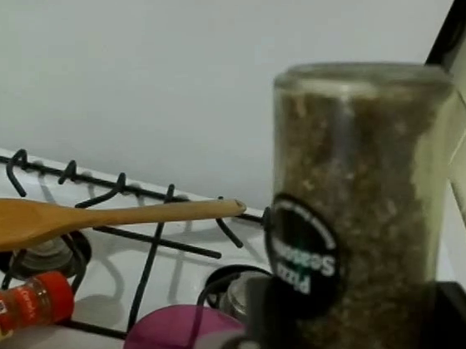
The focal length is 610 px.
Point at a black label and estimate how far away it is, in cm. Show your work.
Location: (303, 241)
Opposite edges: (290, 196), (319, 314)
Span in pixels = sqrt((319 - 290)^2 + (314 - 196)^2) = 122 px
True span ≈ 2.9 cm
Distance = focal length * true span / span in pixels = 610 * 2.9 / 122 = 14.5 cm
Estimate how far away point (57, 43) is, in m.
0.678
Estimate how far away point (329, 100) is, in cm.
12.8
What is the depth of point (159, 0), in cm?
64.6
